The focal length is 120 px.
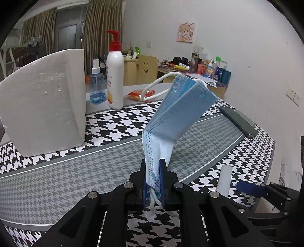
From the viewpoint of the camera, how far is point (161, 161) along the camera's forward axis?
113mm

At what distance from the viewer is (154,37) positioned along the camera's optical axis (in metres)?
1.566

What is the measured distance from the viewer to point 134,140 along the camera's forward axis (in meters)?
0.211

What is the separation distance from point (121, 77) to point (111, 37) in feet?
11.976

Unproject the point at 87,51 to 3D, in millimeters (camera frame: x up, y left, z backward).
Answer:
(2290, 1835, -2337)

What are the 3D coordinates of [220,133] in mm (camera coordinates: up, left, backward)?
(-3, -169, -258)

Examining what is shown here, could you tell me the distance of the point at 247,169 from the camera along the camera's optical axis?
0.576ft

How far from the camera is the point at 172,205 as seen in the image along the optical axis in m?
0.064

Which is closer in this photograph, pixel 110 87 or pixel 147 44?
pixel 110 87

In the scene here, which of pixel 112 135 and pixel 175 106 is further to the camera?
pixel 112 135

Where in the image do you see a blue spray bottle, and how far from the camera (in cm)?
(97,85), 27.7 cm

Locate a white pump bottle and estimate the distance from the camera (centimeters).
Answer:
[114,76], 22.8 centimeters

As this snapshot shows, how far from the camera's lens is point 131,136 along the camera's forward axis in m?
0.219

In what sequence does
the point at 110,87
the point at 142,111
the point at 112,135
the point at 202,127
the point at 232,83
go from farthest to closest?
the point at 232,83 → the point at 142,111 → the point at 202,127 → the point at 110,87 → the point at 112,135

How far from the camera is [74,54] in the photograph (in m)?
0.121

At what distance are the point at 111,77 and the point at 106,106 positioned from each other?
0.296 feet

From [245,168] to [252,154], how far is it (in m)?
0.073

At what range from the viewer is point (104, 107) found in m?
0.291

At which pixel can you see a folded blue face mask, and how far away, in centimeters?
(176, 112), 11.5 centimeters

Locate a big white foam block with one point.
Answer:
(45, 113)

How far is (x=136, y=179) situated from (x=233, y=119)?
14.26 inches
